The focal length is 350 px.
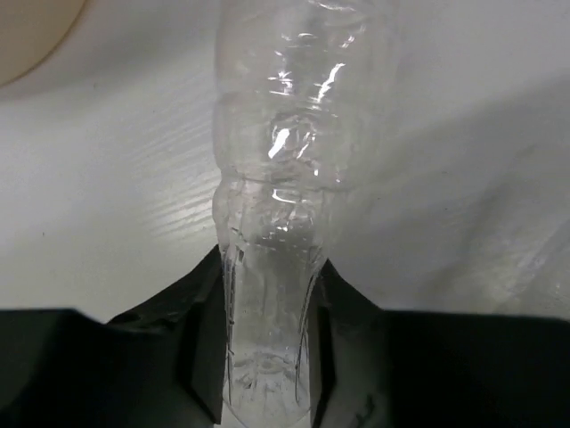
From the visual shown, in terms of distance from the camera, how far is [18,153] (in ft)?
0.65

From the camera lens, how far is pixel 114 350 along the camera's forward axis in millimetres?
43

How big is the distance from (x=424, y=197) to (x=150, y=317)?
0.421 feet

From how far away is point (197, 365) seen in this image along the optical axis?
0.07 metres

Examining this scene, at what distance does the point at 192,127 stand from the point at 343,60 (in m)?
0.08

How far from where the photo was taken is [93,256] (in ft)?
0.64

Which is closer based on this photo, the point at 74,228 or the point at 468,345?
the point at 468,345

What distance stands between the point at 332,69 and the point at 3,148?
19.1 centimetres

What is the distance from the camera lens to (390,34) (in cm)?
15.3

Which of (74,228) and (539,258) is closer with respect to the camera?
(539,258)

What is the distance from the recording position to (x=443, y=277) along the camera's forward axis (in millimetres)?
160

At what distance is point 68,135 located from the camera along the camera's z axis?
0.19 m

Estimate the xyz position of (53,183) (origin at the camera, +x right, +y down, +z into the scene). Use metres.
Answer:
(-0.130, -0.019, 0.195)

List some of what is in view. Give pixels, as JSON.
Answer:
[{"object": "clear bottle", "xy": [277, 160]}]

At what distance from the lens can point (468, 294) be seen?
158 mm

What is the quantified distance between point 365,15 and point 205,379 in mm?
153

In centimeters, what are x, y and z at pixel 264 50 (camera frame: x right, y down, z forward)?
(-0.9, -7.4, 15.4)
